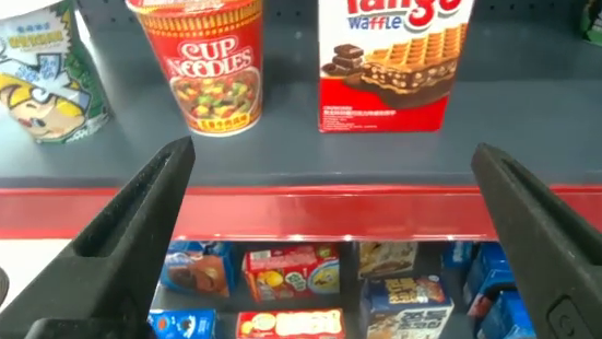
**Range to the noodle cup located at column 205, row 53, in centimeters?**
around 23.9 cm

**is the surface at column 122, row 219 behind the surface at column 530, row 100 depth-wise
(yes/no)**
no

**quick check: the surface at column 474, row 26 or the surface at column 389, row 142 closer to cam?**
the surface at column 389, row 142

